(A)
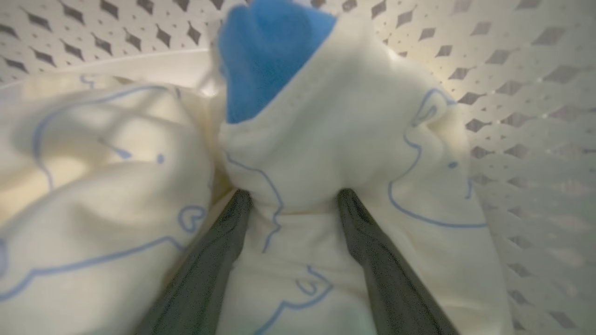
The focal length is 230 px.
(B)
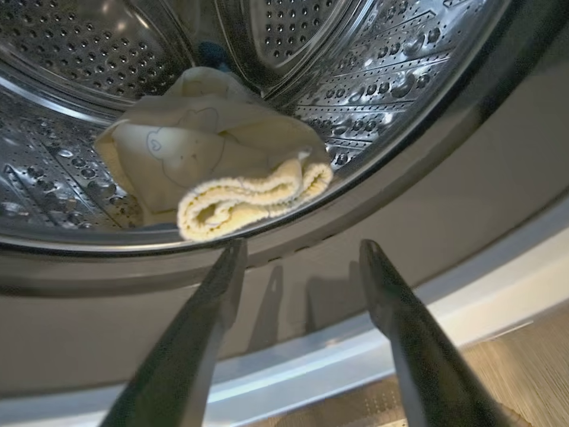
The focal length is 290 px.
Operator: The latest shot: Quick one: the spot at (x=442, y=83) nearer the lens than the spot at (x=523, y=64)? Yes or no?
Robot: no
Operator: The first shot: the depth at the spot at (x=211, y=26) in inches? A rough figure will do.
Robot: 4
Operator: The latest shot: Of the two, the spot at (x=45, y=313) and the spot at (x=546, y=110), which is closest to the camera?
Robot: spot at (x=546, y=110)
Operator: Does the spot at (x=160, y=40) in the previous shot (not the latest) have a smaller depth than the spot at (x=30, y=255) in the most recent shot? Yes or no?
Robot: yes
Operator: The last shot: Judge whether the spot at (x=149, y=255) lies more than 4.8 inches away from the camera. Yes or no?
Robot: yes
